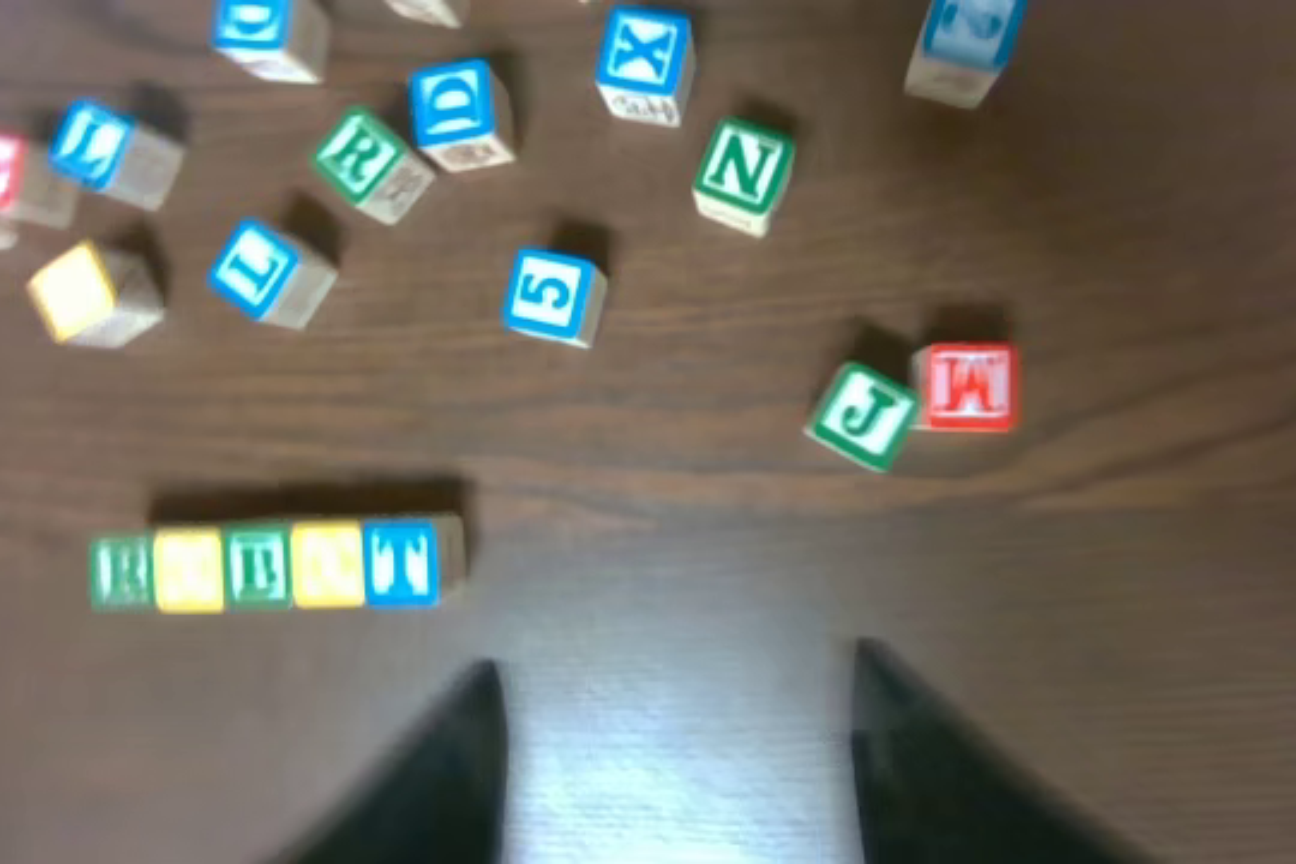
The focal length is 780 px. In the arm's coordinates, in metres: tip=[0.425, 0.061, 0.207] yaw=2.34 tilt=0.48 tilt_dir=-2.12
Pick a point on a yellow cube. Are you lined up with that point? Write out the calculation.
Yellow cube: at (322, 541)
Where the gripper would land: (731, 536)
Error right in the image ≈ -0.158 m
Error up in the image ≈ -0.002 m
Image right, in the arm's axes = (cos(yaw), sin(yaw)) = (cos(2.34), sin(2.34)) = (-0.696, 0.718)
Image up, in the arm's axes = (-sin(yaw), cos(yaw)) = (-0.718, -0.696)
Move = error right · image right + error up · image up = -0.158 · (-0.696, 0.718) + (-0.002) · (-0.718, -0.696) = (0.111, -0.112) m
Goal = tip + move = (0.425, 0.061) + (0.111, -0.112) = (0.536, -0.051) m
Distance to move = √(0.111² + (-0.112)²) = 0.158 m
Lined up (within 0.02 m)? 0.158 ≥ 0.02, so no
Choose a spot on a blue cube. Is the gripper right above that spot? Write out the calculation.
Blue cube: at (649, 39)
Where the gripper would land: (731, 536)
Error right in the image ≈ -0.028 m
Error up in the image ≈ 0.186 m
Image right, in the arm's axes = (cos(yaw), sin(yaw)) = (cos(2.34), sin(2.34)) = (-0.696, 0.718)
Image up, in the arm's axes = (-sin(yaw), cos(yaw)) = (-0.718, -0.696)
Move = error right · image right + error up · image up = -0.028 · (-0.696, 0.718) + 0.186 · (-0.718, -0.696) = (-0.114, -0.150) m
Goal = tip + move = (0.425, 0.061) + (-0.114, -0.150) = (0.311, -0.089) m
Distance to move = √((-0.114)² + (-0.150)²) = 0.188 m
Lined up (within 0.02 m)? 0.188 ≥ 0.02, so no
